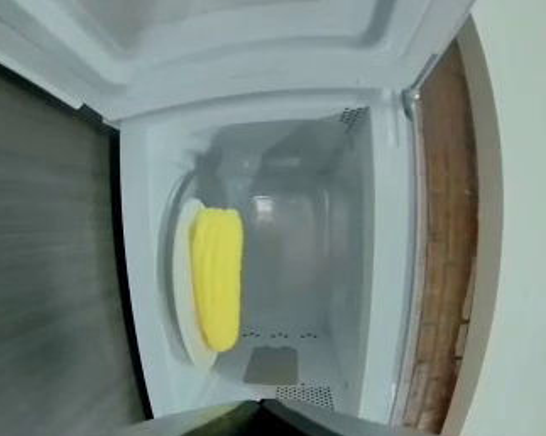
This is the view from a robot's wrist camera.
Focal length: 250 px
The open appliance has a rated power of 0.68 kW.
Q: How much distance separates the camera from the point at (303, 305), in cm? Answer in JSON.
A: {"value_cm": 43.9}
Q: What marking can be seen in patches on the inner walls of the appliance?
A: Clusters of small dark holes
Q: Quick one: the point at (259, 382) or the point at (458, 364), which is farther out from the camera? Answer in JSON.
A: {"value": "point at (458, 364)"}
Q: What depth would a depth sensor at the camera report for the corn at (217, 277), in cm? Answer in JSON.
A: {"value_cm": 23.4}
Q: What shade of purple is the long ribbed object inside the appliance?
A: The long ribbed object is not purple; it is bright yellow.
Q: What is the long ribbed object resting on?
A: It is resting on a white plate.
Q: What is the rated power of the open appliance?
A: 0.68 kW
